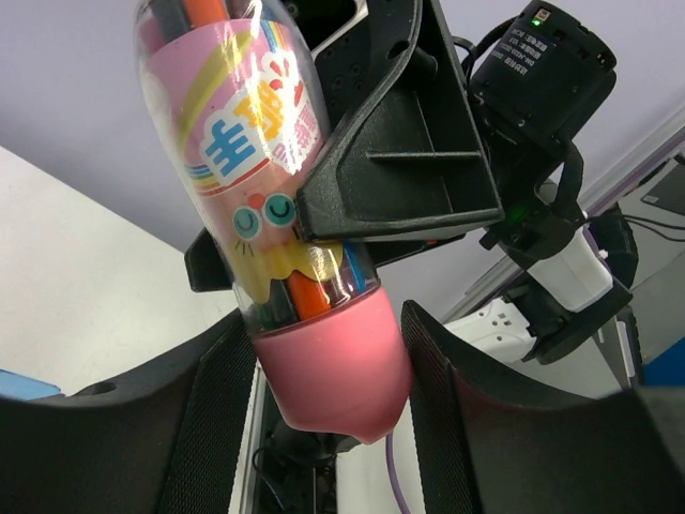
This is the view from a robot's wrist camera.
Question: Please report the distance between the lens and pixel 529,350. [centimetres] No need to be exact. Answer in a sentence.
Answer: Pixel 529,350 sits 46 cm from the camera.

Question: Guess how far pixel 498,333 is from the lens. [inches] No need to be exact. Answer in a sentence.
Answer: The estimated depth of pixel 498,333 from the camera is 18 in.

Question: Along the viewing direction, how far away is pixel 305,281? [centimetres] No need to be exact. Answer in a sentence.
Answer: The distance between the lens and pixel 305,281 is 10 cm.

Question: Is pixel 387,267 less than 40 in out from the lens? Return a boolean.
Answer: true

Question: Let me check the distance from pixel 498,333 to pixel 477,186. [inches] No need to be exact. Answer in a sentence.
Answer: Measured in 3D, the distance from pixel 498,333 to pixel 477,186 is 14 in.

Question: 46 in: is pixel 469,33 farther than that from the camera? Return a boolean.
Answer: false

